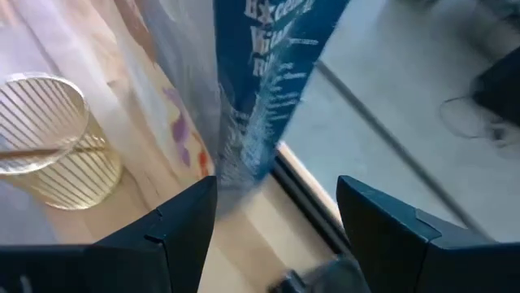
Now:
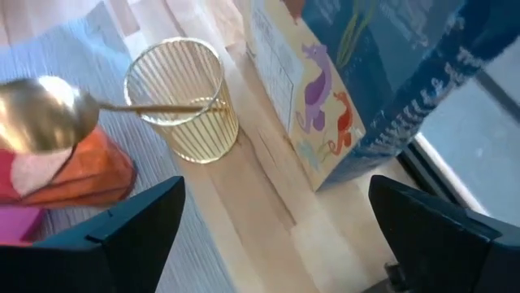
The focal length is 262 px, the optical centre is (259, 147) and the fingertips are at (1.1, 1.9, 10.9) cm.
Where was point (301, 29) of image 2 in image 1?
[159, 73]
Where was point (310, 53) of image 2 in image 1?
[169, 95]
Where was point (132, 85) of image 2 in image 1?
out of view
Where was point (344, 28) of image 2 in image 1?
[183, 76]
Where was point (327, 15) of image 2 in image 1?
[171, 63]
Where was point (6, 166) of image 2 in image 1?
out of view
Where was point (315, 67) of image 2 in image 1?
[174, 107]
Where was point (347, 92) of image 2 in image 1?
[199, 134]
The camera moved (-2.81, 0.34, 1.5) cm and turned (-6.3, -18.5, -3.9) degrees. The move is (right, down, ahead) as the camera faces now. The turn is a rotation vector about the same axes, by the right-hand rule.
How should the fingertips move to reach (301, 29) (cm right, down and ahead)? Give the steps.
In image 1: (159, 73)
Lens distortion: small
Without the rotation = (159, 73) rotated by (6.3, 18.5, 3.9) degrees = (252, 43)
Disparity in x = 252 - 301 = -49 px
Pixels from centre = 252 - 259 = -7 px
Depth = (focal length × move right - pixels from centre × move ahead) / disparity = (262 × (-2.81) - (-7) × 1.5) / (-49) = (-736.22 - (-10.5)) / (-49) = -725.72 / (-49) = 14.8 cm
Right of the camera = (x - centre x) × depth / focal length = (301 - 259) × 14.8 / 262 = 2.4 cm
Down from the camera = (y - centre y) × depth / focal length = (29 - 147) × 14.8 / 262 = -6.7 cm
From the fingertips = (right, down, depth) - fingertips = (2.4, -6.7, 14.8) - (1.1, 1.9, 10.9) = (1.3, -8.6, 3.9) cm
Between the fingers? no
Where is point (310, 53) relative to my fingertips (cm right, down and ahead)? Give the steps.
In image 1: (169, 95)
Lens distortion: small
Without the rotation = (169, 95) rotated by (6.3, 18.5, 3.9) degrees = (260, 65)
Disparity in x = 260 - 310 = -50 px
Pixels from centre = 260 - 259 = 1 px
Depth = (focal length × move right - pixels from centre × move ahead) / disparity = (262 × (-2.81) - 1 × 1.5) / (-50) = (-736.22 - 1.5) / (-50) = -737.72 / (-50) = 14.8 cm
Right of the camera = (x - centre x) × depth / focal length = (310 - 259) × 14.8 / 262 = 2.9 cm
Down from the camera = (y - centre y) × depth / focal length = (53 - 147) × 14.8 / 262 = -5.3 cm
From the fingertips = (right, down, depth) - fingertips = (2.9, -5.3, 14.8) - (1.1, 1.9, 10.9) = (1.8, -7.2, 3.9) cm
Between the fingers? no
